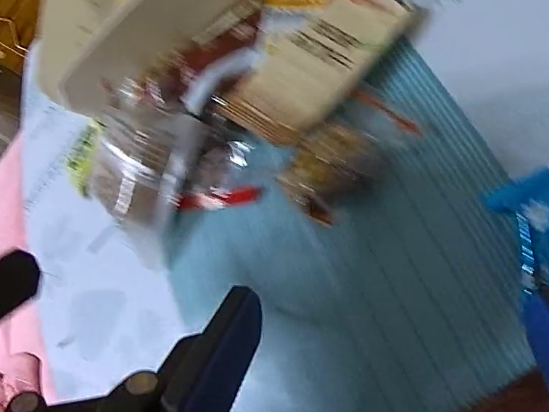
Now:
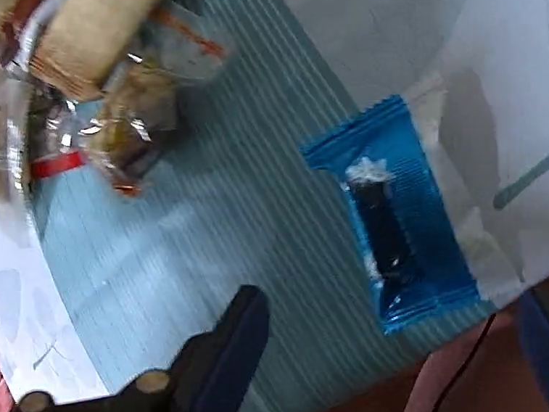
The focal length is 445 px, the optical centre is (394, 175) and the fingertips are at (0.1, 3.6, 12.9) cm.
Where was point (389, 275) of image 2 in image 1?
[541, 284]
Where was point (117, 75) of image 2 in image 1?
[319, 130]
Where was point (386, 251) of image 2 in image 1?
[542, 265]
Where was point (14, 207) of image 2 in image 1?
[156, 230]
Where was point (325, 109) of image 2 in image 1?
[486, 178]
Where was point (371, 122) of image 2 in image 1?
[530, 184]
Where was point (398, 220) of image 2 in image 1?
out of view
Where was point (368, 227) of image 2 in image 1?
[534, 249]
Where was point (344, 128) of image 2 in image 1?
[508, 187]
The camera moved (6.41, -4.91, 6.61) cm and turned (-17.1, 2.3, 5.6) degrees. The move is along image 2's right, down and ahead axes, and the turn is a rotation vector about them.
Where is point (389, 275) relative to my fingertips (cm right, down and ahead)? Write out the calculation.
Match in image 1: (541, 284)
Lens distortion: large, but it has little effect on this depth
Without the rotation = (541, 284) rotated by (17.1, -2.3, -5.6) degrees = (521, 135)
Disparity in y = 135 - 275 = -140 px
Pixels from centre = 135 - 175 = -40 px
Depth = (focal length * move down - pixels from centre * move ahead) / disparity = (445 * (-4.91) - (-40) * 6.61) / (-140) = (-2184.95 - (-264.4)) / (-140) = -1920.55 / (-140) = 13.7 cm
Right of the camera = (x - centre x) * depth / focal length = (389 - 394) * 13.7 / 445 = -0.2 cm
Down from the camera = (y - centre y) * depth / focal length = (275 - 175) * 13.7 / 445 = 3.1 cm
From the fingertips = (right, down, depth) - fingertips = (-0.2, 3.1, 13.7) - (0.1, 3.6, 12.9) = (-0.3, -0.5, 0.8) cm
Between the fingers? maybe
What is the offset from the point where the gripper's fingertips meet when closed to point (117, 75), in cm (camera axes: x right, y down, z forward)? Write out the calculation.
Match in image 1: (319, 130)
Lens distortion: too large to triangulate
Depth by eye: about 16.2 cm
Right of the camera: about -12.1 cm
Down from the camera: about -4.3 cm
From the fingertips = (right, down, depth) - fingertips = (-12.1, -4.3, 16.2) - (0.1, 3.6, 12.9) = (-12.2, -7.9, 3.3) cm
Between the fingers? no
